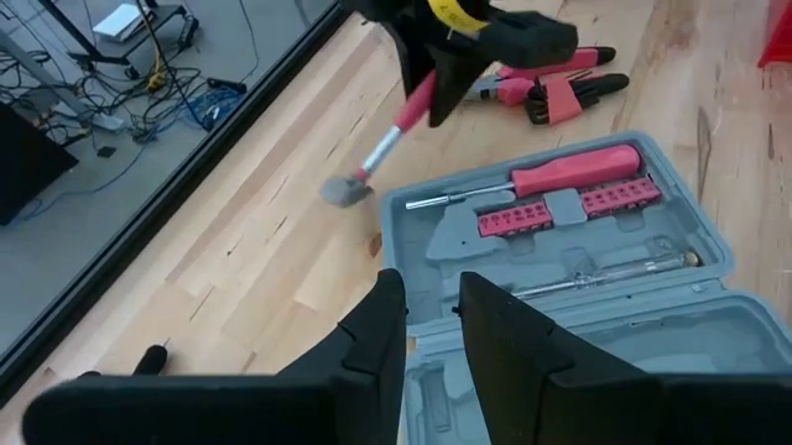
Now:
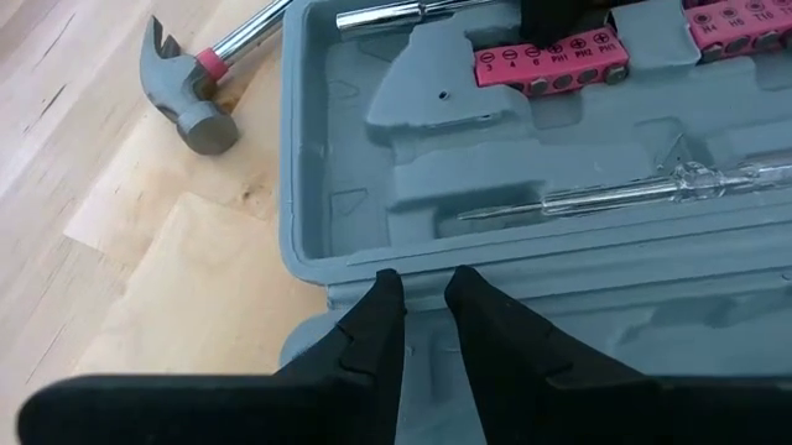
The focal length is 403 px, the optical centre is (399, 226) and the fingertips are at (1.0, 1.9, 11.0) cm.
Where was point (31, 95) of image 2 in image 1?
[268, 221]
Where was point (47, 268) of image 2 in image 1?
[287, 317]
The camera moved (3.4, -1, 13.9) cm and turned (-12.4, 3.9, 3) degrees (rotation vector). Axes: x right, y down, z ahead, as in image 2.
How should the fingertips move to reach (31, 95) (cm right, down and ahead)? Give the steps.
Match in image 1: (268, 221)
Lens distortion: small
Corrected for the turn = (268, 221) rotated by (12.4, -3.9, -3) degrees = (231, 139)
Disparity in x = 231 − 31 = 200 px
Pixels from centre = 231 − 399 = -168 px
Depth = (focal length × move right − pixels from centre × move ahead) ÷ disparity = (403 × 3.4 − (-168) × 13.9) ÷ 200 = (1370.2 − (-2335.2)) ÷ 200 = 3705.4 ÷ 200 = 18.5 cm
Right of the camera ≈ -17.1 cm
Down from the camera ≈ -6.1 cm
Offset = (right, down, depth) − fingertips = (-17.1, -6.1, 18.5) − (1.0, 1.9, 11.0) = (-18.1, -8.0, 7.5) cm
Would the fingertips close on that exact spot? no
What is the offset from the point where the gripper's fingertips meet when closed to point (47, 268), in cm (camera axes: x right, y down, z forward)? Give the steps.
Match in image 1: (287, 317)
Lens distortion: small
Corrected for the turn = (287, 317) rotated by (12.4, -3.9, -3) degrees = (263, 236)
Disparity in x = 263 − 47 = 216 px
Pixels from centre = 263 − 399 = -136 px
Depth = (focal length × move right − pixels from centre × move ahead) ÷ disparity = (403 × 3.4 − (-136) × 13.9) ÷ 216 = (1370.2 − (-1890.4)) ÷ 216 = 3260.6 ÷ 216 = 15.1 cm
Right of the camera ≈ -13.4 cm
Down from the camera ≈ 1.6 cm
Offset = (right, down, depth) − fingertips = (-13.4, 1.6, 15.1) − (1.0, 1.9, 11.0) = (-14.4, -0.3, 4.1) cm
Would the fingertips close on that exact spot? no
